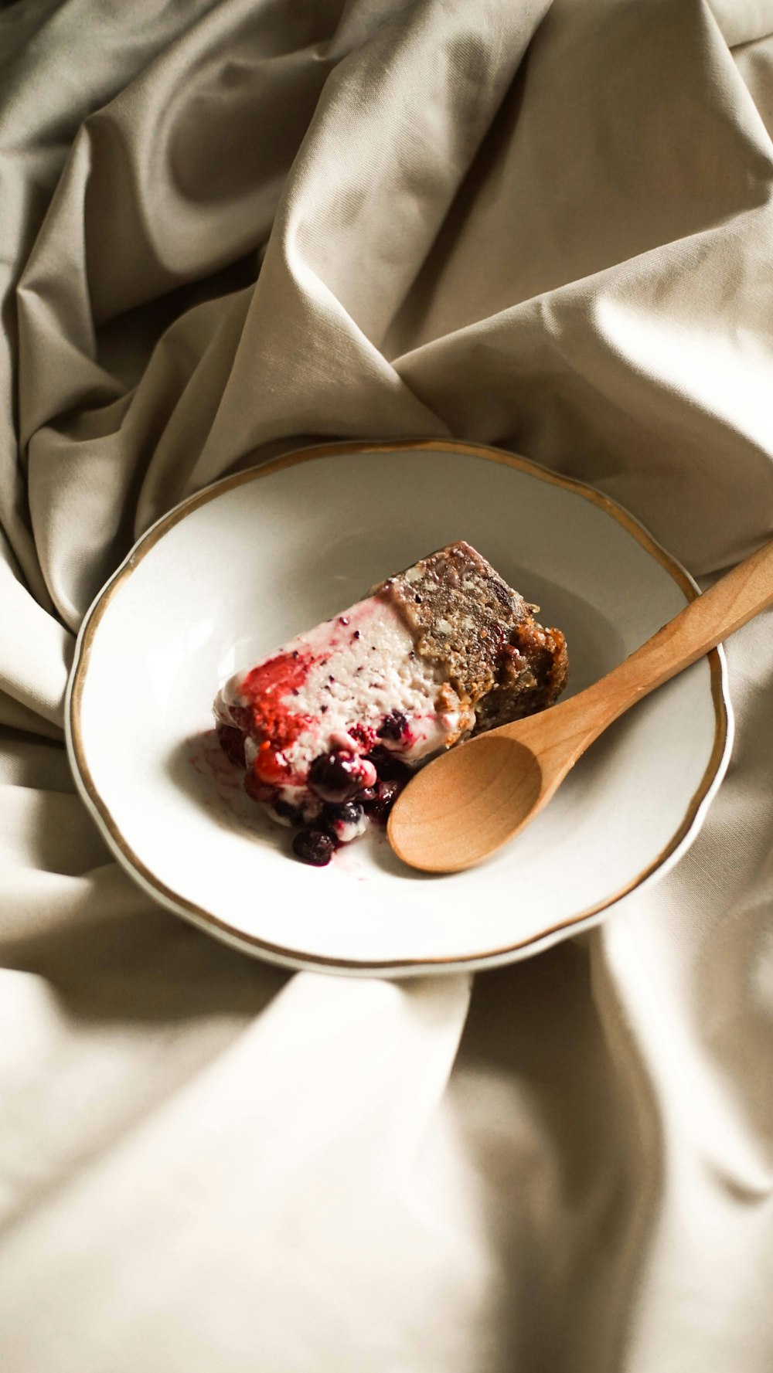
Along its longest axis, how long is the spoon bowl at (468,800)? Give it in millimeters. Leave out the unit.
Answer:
56
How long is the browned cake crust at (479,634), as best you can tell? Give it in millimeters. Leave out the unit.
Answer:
66
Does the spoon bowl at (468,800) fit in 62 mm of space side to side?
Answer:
yes
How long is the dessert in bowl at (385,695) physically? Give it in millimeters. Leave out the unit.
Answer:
114
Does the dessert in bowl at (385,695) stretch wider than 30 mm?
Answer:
yes
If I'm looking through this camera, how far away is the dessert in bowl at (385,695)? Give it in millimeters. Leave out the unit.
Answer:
519
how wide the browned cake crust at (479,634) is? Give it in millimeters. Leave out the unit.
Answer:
38
